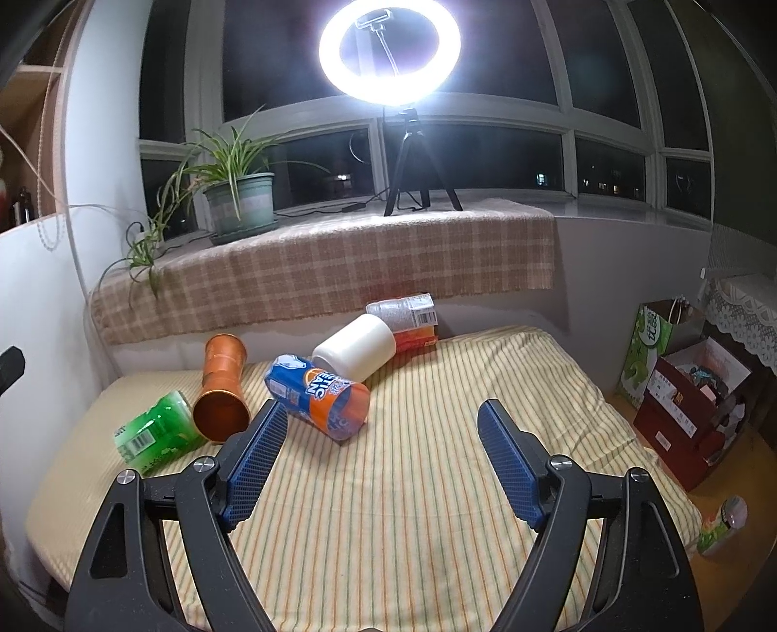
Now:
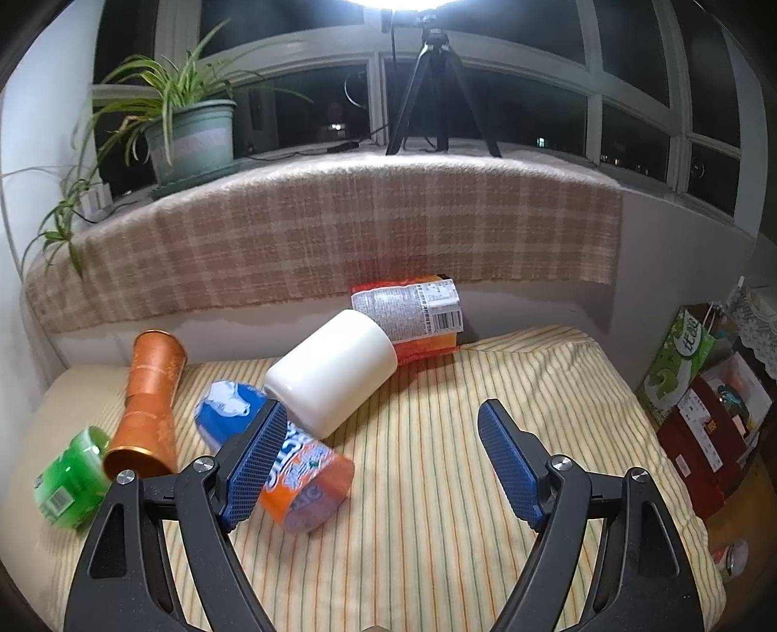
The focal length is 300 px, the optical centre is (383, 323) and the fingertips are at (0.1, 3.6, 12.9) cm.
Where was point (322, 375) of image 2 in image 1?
[349, 347]
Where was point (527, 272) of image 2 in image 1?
[486, 287]
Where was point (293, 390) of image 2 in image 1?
[332, 355]
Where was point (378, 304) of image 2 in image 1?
[382, 310]
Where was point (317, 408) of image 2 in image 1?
[348, 365]
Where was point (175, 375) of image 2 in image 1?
[240, 364]
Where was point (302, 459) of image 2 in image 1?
[339, 381]
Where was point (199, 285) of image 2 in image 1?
[259, 304]
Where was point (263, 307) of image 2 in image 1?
[305, 319]
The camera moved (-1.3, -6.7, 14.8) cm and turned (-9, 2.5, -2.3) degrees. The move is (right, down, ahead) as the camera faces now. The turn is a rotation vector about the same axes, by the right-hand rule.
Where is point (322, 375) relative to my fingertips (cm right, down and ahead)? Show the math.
Same point in image 1: (349, 347)
Lens distortion: small
Without the rotation = (349, 347) rotated by (9, -2.5, 2.3) degrees = (336, 298)
Shift in y = 298 − 375 = -77 px
Pixels from centre = 298 − 323 = -25 px
Depth = (focal length × move down − pixels from centre × move ahead) ÷ shift = (300 × (-6.7) − (-25) × 14.8) ÷ (-77) = (-2010 − (-370)) ÷ (-77) = -1640 ÷ (-77) = 21.3 cm
Right of the camera = (x − centre x) × depth ÷ focal length = (322 − 383) × 21.3 ÷ 300 = -4.3 cm
Down from the camera = (y − centre y) × depth ÷ focal length = (375 − 323) × 21.3 ÷ 300 = 3.7 cm
Offset = (right, down, depth) − fingertips = (-4.3, 3.7, 21.3) − (0.1, 3.6, 12.9) = (-4.4, 0.1, 8.4) cm
Between the fingers? no
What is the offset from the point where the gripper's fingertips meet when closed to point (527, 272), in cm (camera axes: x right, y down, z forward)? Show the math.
Same point in image 1: (486, 287)
Lens distortion: too large to triangulate
Depth by eye ≈ 30.4 cm
Right of the camera ≈ 16.1 cm
Down from the camera ≈ -5.6 cm
Offset = (right, down, depth) − fingertips = (16.1, -5.6, 30.4) − (0.1, 3.6, 12.9) = (16.0, -9.2, 17.5) cm
Between the fingers? no
